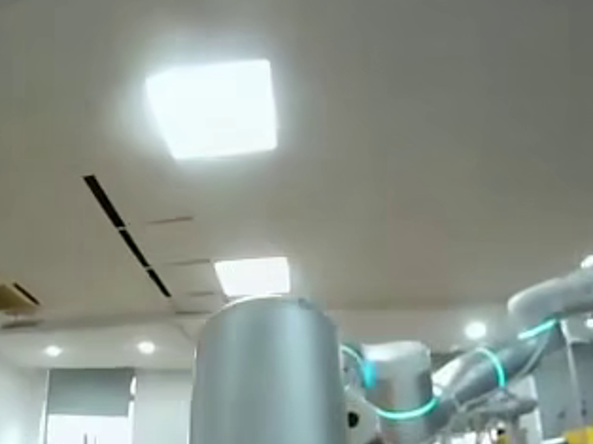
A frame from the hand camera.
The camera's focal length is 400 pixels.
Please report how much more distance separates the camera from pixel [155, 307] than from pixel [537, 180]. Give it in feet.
approx. 4.1ft
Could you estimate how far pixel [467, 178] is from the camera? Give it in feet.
approx. 8.4ft
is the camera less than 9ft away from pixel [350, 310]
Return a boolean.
false
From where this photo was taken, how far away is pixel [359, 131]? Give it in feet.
approx. 7.4ft
